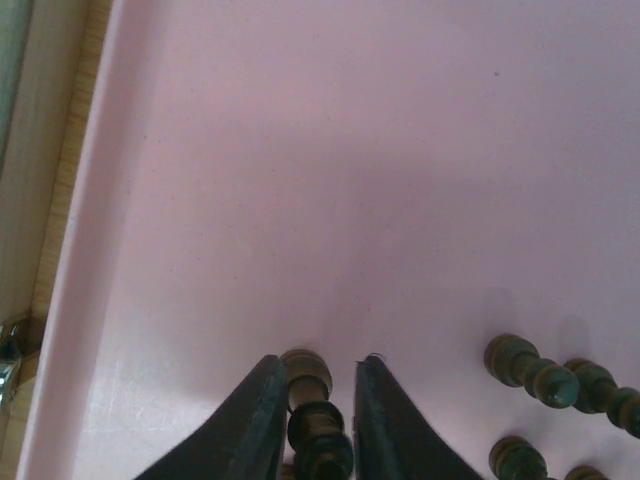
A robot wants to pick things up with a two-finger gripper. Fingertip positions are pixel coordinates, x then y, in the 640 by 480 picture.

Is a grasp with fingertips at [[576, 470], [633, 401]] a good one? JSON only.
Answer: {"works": false, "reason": "misses"}

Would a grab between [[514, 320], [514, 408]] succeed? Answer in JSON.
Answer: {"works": true}

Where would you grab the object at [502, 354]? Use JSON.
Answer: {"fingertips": [[485, 399], [542, 326]]}

